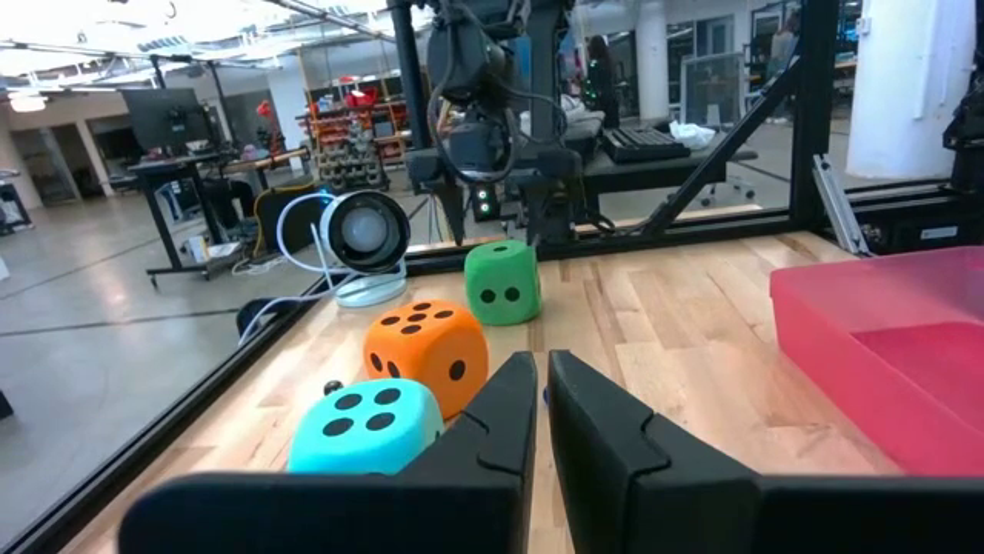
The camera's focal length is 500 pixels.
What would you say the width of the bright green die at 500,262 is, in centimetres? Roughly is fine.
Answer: Roughly 8 centimetres
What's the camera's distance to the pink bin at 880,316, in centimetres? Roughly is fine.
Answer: Roughly 44 centimetres
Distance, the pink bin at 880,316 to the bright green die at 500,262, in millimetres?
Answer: Roughly 357 millimetres
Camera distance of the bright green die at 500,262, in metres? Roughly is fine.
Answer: Roughly 0.54 metres
